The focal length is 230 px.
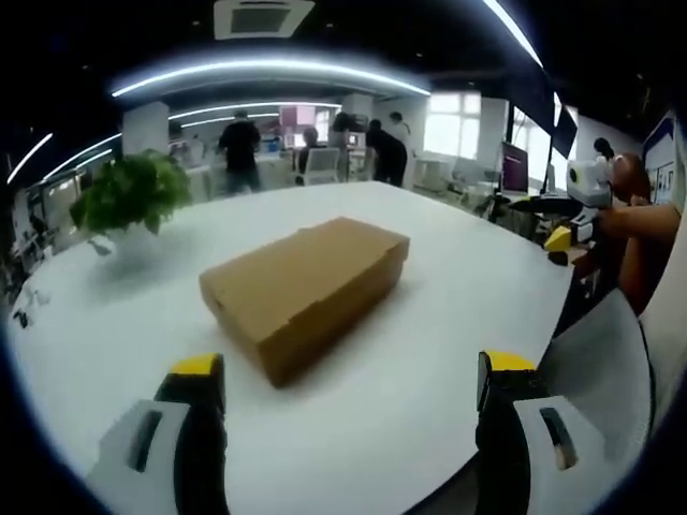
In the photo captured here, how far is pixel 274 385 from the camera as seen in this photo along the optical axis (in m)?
0.220

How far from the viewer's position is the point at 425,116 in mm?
4786

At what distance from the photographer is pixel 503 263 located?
0.499 metres

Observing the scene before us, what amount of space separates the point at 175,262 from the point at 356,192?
828 mm

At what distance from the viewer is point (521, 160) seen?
0.818 m

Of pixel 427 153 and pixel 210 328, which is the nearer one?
pixel 210 328

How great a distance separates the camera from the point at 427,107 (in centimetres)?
464.4

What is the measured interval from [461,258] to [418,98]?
610.6 cm

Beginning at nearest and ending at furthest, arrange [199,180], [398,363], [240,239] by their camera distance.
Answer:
[398,363] < [240,239] < [199,180]

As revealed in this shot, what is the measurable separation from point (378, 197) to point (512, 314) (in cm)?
75.9

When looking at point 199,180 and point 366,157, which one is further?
point 366,157

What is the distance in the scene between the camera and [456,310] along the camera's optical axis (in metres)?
0.350

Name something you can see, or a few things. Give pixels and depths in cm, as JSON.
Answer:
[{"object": "white worktop", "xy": [429, 354], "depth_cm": 27.2}]

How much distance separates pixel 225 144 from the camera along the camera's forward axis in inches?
86.06

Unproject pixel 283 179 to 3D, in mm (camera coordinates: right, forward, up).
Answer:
(-933, 2910, 1052)

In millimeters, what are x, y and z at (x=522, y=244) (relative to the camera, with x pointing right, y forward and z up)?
(592, 626, 42)

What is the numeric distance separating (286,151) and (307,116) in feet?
2.192

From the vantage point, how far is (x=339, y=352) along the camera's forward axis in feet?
0.905
